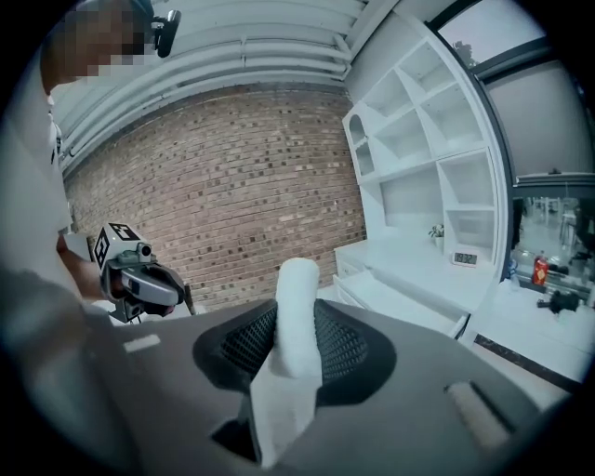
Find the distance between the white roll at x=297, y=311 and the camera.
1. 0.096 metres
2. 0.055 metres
1
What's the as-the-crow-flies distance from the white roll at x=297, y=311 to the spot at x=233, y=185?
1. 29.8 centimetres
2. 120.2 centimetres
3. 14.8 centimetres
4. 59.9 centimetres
2
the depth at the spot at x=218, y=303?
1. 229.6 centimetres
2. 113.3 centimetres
2
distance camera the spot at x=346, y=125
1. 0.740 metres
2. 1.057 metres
2
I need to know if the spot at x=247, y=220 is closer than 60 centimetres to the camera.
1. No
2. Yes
1
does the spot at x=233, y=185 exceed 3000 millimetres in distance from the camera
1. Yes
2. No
2
